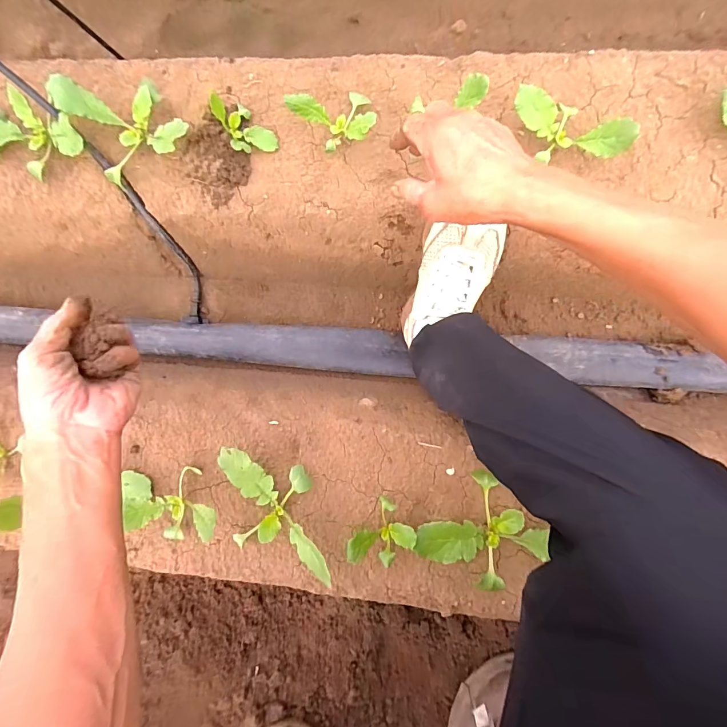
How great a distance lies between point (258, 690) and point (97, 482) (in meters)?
0.51

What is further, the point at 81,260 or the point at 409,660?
the point at 81,260

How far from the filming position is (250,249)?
1.914 ft

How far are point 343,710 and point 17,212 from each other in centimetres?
91.3

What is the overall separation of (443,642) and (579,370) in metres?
0.46

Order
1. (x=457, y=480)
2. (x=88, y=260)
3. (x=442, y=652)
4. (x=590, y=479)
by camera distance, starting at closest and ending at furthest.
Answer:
1. (x=590, y=479)
2. (x=457, y=480)
3. (x=442, y=652)
4. (x=88, y=260)

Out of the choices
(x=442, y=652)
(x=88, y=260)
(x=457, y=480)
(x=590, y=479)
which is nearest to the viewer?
(x=590, y=479)

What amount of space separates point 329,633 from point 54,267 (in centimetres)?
79.3

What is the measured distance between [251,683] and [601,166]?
0.87 meters

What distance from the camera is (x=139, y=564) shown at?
1.681 feet

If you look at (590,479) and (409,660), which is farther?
(409,660)

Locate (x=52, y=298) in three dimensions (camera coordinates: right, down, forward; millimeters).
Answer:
(-606, -128, 749)

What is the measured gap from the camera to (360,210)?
19.74 inches

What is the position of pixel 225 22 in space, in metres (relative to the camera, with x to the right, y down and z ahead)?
(-0.249, -0.616, 0.693)

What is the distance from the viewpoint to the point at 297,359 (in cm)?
61.7

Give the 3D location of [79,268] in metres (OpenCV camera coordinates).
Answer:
(-0.502, -0.168, 0.678)

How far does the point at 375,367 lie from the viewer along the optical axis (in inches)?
24.36

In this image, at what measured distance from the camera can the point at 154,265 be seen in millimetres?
645

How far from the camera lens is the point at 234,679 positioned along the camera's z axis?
59.6cm

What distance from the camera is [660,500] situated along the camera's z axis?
0.19 metres

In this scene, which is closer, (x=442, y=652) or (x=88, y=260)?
(x=442, y=652)

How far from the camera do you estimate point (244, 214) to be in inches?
20.82

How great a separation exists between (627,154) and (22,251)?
3.066 feet
